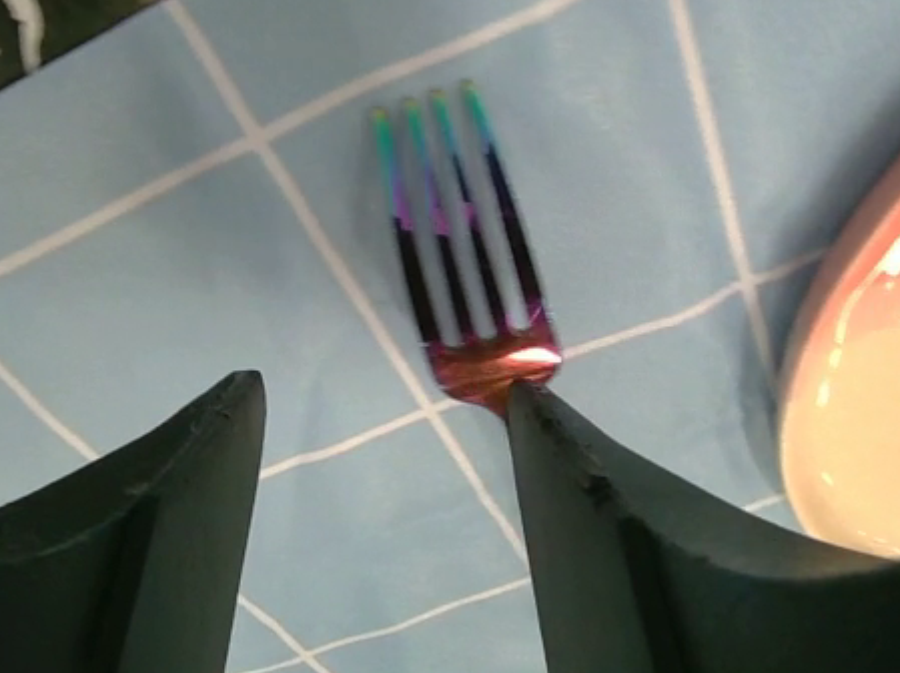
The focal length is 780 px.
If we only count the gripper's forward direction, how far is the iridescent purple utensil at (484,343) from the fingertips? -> 11 mm or so.
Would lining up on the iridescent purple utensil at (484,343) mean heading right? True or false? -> True.
